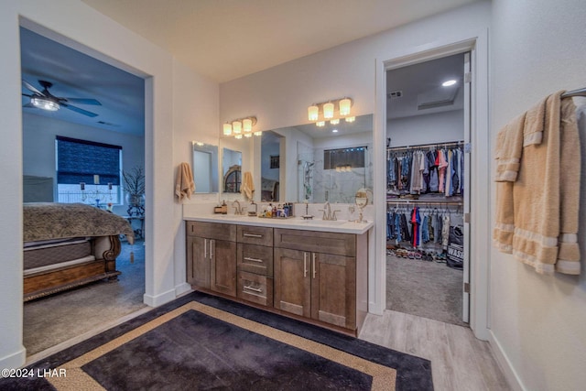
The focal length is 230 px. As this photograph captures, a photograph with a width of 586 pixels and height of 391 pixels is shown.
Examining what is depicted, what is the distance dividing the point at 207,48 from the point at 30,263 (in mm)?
2986

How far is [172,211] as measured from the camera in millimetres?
2590

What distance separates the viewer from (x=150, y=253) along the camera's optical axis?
7.91 ft

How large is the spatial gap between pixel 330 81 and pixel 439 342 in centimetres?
262

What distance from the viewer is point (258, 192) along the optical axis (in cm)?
297

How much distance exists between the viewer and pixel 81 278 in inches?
109

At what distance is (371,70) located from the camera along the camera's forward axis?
225 cm

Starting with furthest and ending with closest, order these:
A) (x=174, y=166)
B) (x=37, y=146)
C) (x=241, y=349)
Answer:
(x=37, y=146) > (x=174, y=166) > (x=241, y=349)

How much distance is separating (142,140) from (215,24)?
5666 mm

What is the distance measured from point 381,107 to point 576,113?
1429mm

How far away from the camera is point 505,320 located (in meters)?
1.52

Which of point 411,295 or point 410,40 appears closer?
point 410,40

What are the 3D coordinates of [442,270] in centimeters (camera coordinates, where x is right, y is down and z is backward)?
(231, 116, -348)

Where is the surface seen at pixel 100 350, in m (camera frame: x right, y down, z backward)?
(-1.44, 1.16, -1.69)

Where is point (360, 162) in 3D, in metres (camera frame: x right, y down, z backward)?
(0.71, -0.35, -2.38)

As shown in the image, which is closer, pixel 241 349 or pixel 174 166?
pixel 241 349

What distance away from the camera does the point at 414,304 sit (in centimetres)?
242

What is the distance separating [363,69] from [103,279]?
4102 millimetres

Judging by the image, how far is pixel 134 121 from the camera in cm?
508

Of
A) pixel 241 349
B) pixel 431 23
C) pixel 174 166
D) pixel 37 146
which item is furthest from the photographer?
pixel 37 146

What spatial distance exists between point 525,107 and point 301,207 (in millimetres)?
1942

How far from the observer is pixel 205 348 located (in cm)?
172
